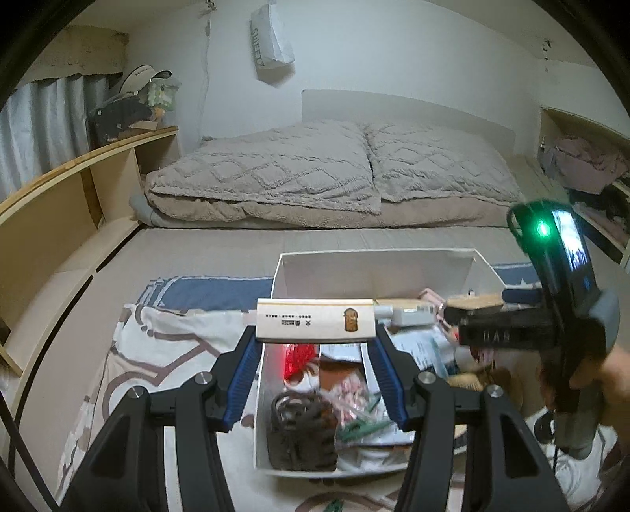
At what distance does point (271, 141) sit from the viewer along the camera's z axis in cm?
72.6

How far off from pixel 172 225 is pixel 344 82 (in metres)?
0.84

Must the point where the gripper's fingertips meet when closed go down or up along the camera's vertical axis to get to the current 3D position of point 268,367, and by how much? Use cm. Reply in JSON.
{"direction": "down", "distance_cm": 5.5}

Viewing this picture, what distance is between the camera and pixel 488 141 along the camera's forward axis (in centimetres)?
84.1

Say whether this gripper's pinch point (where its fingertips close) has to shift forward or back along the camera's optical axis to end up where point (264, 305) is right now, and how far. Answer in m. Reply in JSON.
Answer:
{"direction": "back", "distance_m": 0.024}

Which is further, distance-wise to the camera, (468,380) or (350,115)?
(350,115)

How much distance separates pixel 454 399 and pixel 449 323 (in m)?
0.16

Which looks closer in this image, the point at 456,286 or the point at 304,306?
the point at 304,306

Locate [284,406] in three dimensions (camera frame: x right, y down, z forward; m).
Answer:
(-0.026, 0.126, 0.196)

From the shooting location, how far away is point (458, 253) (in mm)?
320

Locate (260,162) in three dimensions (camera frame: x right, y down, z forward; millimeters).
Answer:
(-154, -315, 651)

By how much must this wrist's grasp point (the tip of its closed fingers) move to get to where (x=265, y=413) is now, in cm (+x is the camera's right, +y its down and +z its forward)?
(-4.0, 8.6, 4.5)

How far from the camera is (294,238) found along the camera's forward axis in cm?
61.5

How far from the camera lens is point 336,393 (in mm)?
217

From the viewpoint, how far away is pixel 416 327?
280 mm

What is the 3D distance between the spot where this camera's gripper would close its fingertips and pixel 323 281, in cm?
21.7

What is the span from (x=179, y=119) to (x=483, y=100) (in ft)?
4.69

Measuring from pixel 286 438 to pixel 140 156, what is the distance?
4.037 ft

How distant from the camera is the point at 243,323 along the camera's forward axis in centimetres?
34.7

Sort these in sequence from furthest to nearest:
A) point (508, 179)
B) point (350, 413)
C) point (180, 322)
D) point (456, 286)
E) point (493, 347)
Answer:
point (508, 179), point (456, 286), point (180, 322), point (350, 413), point (493, 347)

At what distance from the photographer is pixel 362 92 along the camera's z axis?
0.77 meters

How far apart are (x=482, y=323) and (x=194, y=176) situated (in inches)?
29.07

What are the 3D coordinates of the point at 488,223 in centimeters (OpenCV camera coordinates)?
(61.0, -15.9, 66.5)

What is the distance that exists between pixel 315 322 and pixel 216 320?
0.28 m

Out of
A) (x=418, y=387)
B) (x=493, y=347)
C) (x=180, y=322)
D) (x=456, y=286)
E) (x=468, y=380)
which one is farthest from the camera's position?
(x=456, y=286)

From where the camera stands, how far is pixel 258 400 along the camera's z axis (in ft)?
0.54

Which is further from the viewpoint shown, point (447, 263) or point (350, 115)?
point (350, 115)
